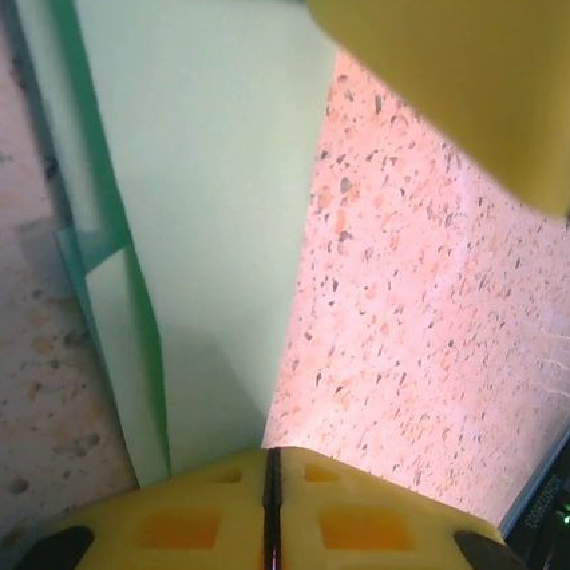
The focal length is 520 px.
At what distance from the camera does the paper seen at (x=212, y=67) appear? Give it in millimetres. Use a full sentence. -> The paper seen at (x=212, y=67) appears at a camera distance of 60 mm.
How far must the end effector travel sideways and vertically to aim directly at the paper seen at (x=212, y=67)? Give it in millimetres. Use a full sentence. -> The alignment correction needed for the paper seen at (x=212, y=67) in the gripper's own frame is 7 mm left and 68 mm up.
